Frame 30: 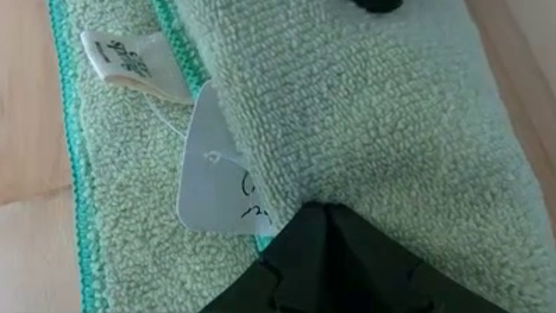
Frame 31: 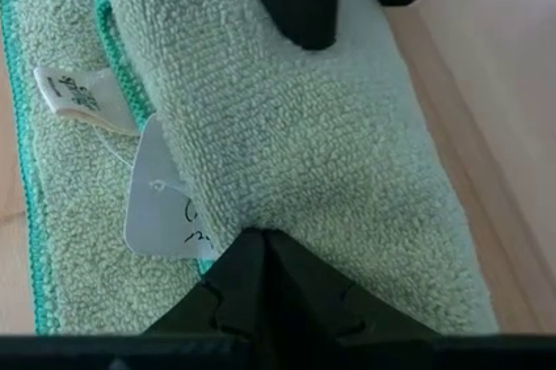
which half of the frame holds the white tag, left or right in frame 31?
left
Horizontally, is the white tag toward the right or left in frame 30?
left
